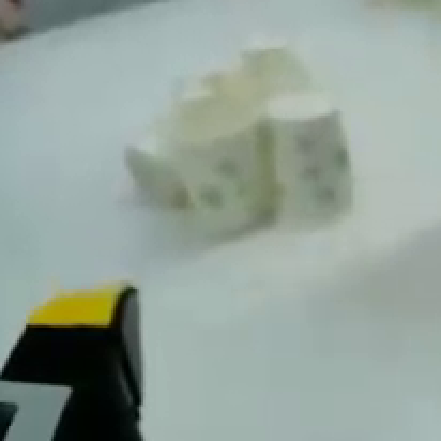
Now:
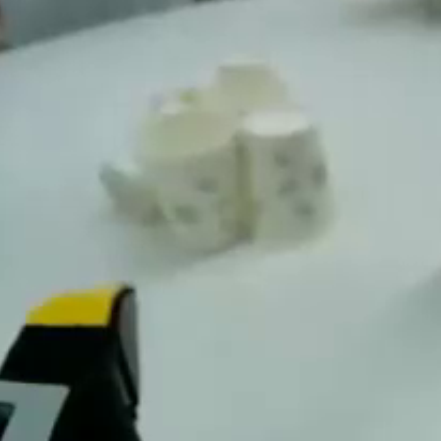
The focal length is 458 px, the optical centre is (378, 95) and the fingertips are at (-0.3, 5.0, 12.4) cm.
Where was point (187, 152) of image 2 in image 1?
[210, 137]
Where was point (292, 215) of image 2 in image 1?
[314, 198]
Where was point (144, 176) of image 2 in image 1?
[168, 160]
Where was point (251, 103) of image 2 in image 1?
[274, 87]
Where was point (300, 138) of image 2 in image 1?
[323, 121]
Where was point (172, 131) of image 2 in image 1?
[195, 115]
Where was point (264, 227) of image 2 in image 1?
[287, 210]
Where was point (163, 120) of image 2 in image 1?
[186, 105]
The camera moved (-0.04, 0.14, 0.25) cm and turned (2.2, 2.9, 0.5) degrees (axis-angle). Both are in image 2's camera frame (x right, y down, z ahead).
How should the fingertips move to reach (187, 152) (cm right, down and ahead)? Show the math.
Match in image 1: (210, 137)
Lens distortion: too large to triangulate
Depth by eye ~ 26.2 cm
Right of the camera ~ -11.8 cm
Down from the camera ~ 3.5 cm
From the fingertips = (right, down, depth) - fingertips = (-11.8, 3.5, 26.2) - (-0.3, 5.0, 12.4) = (-11.5, -1.5, 13.8) cm
Between the fingers? no
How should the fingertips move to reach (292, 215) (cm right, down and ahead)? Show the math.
Match in image 1: (314, 198)
Lens distortion: small
Without the rotation = (314, 198) rotated by (-2.2, -2.9, -0.5) degrees = (290, 218)
Shift in y = 218 - 215 = 3 px, too small to triangulate
Depth by eye ~ 29.5 cm
Right of the camera ~ -5.8 cm
Down from the camera ~ 8.0 cm
From the fingertips = (right, down, depth) - fingertips = (-5.8, 8.0, 29.5) - (-0.3, 5.0, 12.4) = (-5.5, 3.0, 17.1) cm
Between the fingers? no
